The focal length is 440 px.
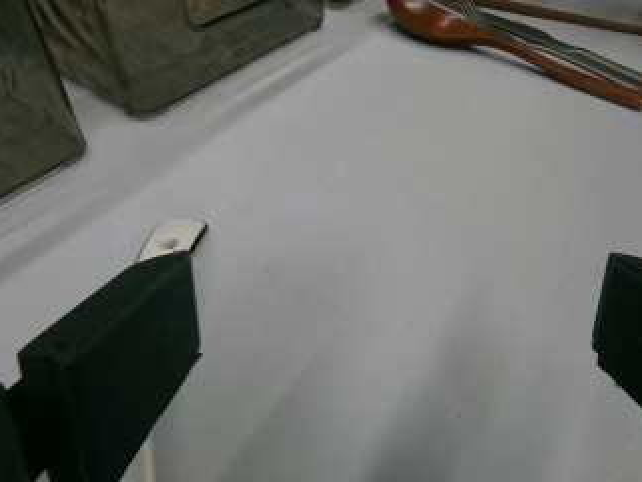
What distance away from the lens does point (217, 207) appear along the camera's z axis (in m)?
0.181

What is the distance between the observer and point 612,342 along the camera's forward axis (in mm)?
78

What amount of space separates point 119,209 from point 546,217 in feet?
0.595

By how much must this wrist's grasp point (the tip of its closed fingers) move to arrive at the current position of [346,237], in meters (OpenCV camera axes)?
(-0.009, -0.009, 0.062)

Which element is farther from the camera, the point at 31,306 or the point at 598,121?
the point at 598,121

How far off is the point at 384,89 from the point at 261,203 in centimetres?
11.3

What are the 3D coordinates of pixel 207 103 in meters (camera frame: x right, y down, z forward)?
(-0.057, -0.069, 0.225)

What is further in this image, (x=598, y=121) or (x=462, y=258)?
(x=598, y=121)

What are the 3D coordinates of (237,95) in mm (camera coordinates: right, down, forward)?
(-43, -76, 231)

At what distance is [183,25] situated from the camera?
0.200 meters

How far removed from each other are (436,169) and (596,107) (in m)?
0.134

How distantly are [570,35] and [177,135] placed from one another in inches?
11.95

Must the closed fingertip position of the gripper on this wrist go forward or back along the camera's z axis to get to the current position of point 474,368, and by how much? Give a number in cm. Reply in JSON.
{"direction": "forward", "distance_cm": 3.0}

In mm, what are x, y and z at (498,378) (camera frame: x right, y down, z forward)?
(59, 46, 140)

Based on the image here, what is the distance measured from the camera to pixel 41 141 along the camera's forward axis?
176mm

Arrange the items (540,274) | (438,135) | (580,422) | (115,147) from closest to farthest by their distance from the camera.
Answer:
(580,422), (540,274), (115,147), (438,135)

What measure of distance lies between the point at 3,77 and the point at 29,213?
0.048 m

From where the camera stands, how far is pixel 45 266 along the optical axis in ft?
0.517

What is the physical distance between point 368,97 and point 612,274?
0.187 meters

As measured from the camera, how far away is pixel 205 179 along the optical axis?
19.0cm

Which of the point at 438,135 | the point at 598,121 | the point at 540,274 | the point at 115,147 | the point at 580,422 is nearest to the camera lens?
the point at 580,422

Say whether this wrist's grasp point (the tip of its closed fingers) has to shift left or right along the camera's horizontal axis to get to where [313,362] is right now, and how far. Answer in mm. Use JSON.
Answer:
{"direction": "left", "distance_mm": 21}

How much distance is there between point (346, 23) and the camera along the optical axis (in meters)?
0.296

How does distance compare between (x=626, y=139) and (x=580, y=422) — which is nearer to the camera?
(x=580, y=422)

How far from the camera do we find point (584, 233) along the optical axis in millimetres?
185

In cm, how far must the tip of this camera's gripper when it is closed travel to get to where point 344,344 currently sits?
4.4

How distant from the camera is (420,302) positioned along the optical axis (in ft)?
0.517
